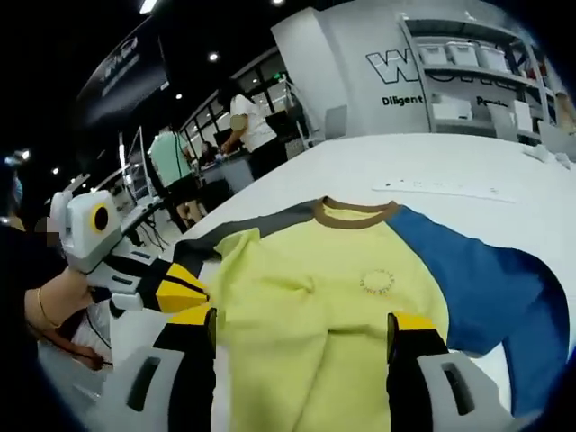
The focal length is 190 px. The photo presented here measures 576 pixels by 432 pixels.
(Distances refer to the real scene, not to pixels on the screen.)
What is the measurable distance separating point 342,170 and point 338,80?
2.04 meters

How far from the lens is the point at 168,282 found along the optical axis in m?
0.14

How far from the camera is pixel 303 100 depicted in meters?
2.06

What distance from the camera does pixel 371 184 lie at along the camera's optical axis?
37.2 cm

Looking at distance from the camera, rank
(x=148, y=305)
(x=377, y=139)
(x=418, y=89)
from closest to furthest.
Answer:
(x=148, y=305) < (x=377, y=139) < (x=418, y=89)

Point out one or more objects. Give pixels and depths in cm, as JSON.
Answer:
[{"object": "yellow cloth", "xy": [334, 288], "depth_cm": 18.8}]

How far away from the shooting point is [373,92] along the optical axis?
72.17 inches

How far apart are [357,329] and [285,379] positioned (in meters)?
0.07

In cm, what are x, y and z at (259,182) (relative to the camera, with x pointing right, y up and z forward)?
(-13.7, 15.6, 65.9)

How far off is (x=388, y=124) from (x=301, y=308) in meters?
2.54

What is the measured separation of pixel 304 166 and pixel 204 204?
7.523 feet

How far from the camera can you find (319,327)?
0.492 ft

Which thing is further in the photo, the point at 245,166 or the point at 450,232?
the point at 245,166

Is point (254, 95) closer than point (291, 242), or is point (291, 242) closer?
point (291, 242)

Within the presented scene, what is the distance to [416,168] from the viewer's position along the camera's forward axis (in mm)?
372

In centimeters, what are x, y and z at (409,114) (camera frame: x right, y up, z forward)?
(137.3, 136.3, 174.2)

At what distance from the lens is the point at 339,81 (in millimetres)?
1744

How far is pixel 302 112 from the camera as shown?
2.12 meters
